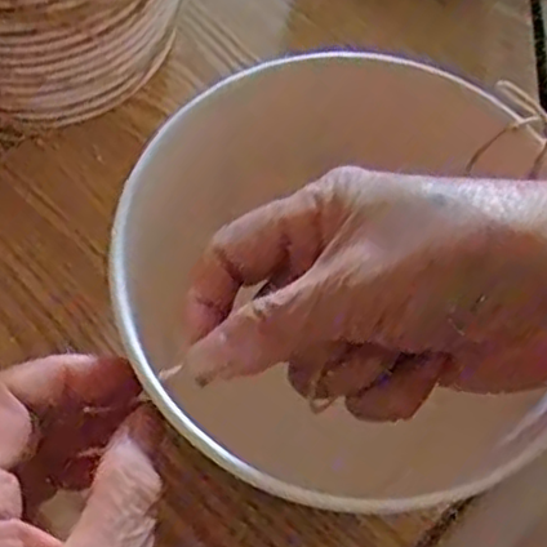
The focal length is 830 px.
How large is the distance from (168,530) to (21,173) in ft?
0.660

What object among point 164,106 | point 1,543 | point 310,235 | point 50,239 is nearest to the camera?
point 1,543

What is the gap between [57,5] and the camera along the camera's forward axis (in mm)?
356

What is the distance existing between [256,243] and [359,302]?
0.149 ft

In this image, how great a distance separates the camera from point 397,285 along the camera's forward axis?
0.808ft

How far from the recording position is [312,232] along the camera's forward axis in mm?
269

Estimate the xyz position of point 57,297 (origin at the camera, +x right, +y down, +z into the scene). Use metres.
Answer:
(-0.109, 0.012, 0.407)

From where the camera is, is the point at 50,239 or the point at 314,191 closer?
the point at 314,191

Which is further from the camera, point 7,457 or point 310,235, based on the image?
point 310,235

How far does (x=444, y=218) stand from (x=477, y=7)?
310mm

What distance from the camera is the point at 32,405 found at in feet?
0.804

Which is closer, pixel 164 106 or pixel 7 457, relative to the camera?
pixel 7 457

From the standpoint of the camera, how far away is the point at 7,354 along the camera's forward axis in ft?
1.292

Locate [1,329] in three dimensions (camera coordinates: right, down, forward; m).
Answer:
(-0.134, 0.028, 0.398)

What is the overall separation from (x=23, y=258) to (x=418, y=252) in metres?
0.240

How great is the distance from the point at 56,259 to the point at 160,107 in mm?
109

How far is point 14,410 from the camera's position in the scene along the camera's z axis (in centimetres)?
23.9

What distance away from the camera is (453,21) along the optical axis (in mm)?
504

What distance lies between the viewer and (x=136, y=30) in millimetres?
405

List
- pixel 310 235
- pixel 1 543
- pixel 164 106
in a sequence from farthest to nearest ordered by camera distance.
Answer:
pixel 164 106 → pixel 310 235 → pixel 1 543

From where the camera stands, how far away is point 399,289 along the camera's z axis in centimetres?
24.7

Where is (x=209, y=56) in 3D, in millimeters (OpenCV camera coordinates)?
(-37, -123, 475)

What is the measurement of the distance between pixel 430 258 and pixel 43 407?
124 millimetres
